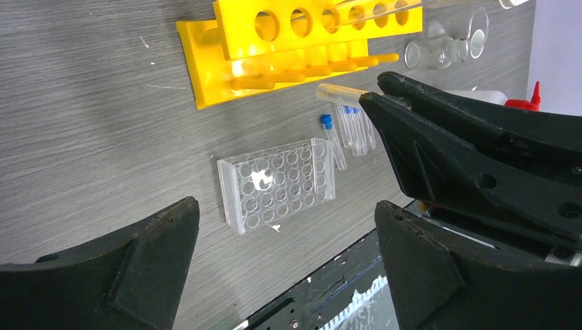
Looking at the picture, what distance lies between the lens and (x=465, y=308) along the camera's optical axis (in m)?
0.072

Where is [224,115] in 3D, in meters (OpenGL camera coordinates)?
(-0.068, 0.053, -0.308)

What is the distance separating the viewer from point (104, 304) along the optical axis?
0.242 feet

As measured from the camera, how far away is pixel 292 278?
41.3cm

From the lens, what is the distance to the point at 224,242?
0.339 metres

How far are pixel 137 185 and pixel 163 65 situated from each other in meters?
0.111

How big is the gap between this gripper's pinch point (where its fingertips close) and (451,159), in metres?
0.091

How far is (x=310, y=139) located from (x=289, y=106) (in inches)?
2.00

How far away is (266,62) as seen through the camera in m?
0.306

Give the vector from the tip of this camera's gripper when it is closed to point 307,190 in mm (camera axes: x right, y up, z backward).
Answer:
(22, -10, -202)

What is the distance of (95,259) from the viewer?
2.84 inches

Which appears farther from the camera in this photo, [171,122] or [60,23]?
[171,122]

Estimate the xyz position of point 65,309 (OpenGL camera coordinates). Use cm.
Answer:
(-4.7, -3.0, -6.1)

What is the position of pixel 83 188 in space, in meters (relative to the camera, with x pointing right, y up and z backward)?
(-0.175, -0.018, -0.249)

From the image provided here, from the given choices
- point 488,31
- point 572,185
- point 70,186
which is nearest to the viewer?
point 572,185

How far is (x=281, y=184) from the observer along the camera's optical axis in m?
0.329

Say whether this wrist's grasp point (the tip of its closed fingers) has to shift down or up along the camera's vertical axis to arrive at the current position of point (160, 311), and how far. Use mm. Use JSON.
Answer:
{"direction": "down", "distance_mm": 33}

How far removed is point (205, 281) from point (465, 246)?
309 mm

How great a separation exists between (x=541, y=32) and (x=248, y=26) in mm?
829

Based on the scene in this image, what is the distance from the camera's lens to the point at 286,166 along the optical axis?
333 millimetres

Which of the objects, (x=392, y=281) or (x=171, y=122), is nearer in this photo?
(x=392, y=281)

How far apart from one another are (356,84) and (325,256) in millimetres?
253

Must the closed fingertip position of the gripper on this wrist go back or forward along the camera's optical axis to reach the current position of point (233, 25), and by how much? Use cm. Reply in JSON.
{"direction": "forward", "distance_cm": 5.3}

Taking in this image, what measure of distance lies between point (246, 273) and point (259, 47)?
266 mm

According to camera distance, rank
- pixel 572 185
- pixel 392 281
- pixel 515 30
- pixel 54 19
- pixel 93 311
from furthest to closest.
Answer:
pixel 515 30 → pixel 54 19 → pixel 572 185 → pixel 392 281 → pixel 93 311

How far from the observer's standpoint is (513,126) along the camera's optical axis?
15.4 cm
